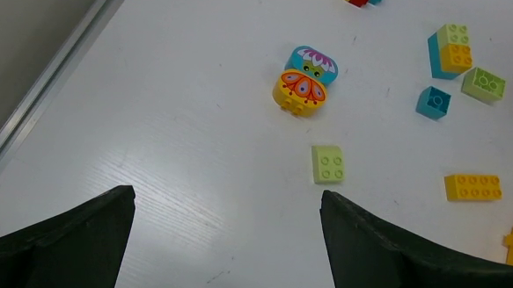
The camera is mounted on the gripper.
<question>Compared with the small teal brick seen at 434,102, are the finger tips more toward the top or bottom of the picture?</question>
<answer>Bottom.</answer>
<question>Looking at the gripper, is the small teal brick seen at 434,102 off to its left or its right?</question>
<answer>Right.</answer>
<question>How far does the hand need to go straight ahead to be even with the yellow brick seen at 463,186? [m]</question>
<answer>0.167 m.</answer>
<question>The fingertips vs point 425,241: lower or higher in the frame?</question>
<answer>Higher.</answer>
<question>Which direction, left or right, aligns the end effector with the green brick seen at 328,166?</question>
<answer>Right.</answer>
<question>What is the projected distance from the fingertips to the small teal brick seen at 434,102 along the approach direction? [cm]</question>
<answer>26.4 cm.</answer>
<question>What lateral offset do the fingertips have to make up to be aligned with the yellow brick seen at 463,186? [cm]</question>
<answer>Right by 28.7 cm.</answer>
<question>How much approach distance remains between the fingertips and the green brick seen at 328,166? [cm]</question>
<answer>17.3 cm.</answer>
